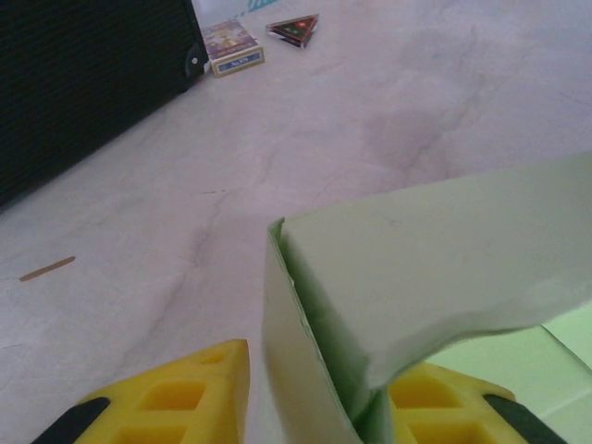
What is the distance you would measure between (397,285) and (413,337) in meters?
0.01

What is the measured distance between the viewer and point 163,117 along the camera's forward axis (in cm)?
36.6

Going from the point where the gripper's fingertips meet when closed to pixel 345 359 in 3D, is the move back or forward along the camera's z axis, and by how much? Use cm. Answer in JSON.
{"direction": "back", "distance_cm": 2.4}

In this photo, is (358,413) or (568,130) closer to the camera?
(358,413)

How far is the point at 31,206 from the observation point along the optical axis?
31.0cm

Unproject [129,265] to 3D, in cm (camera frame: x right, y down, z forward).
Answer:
(-11.6, 3.1, 26.0)

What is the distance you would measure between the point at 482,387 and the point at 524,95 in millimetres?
342

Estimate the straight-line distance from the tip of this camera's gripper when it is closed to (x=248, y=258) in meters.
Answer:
0.16

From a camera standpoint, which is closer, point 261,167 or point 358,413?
point 358,413

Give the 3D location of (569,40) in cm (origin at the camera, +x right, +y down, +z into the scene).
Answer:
(28.3, -18.6, 36.6)

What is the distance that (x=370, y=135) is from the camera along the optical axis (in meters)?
0.31

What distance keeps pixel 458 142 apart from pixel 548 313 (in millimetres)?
258

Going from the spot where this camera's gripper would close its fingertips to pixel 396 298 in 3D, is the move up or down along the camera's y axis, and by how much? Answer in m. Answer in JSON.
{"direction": "up", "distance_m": 0.021}

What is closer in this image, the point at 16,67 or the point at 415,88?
the point at 16,67

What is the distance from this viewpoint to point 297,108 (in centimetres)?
34.9

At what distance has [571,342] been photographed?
0.19 m

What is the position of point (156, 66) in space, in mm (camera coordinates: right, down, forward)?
(-127, -148, 340)

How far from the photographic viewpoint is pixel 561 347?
187 millimetres

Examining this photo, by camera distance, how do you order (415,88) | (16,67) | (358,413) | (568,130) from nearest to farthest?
1. (358,413)
2. (16,67)
3. (568,130)
4. (415,88)

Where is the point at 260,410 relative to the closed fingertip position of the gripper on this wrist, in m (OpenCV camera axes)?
(-0.017, 0.065, 0.100)

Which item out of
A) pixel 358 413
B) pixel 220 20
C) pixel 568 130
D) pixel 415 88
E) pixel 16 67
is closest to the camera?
pixel 358 413

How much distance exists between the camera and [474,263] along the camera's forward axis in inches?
2.92

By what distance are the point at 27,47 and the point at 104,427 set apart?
0.30 m

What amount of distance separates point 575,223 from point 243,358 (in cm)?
8.0

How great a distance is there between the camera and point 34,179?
12.09 inches

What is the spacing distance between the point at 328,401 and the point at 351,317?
1.6 cm

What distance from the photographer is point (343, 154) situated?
0.30 metres
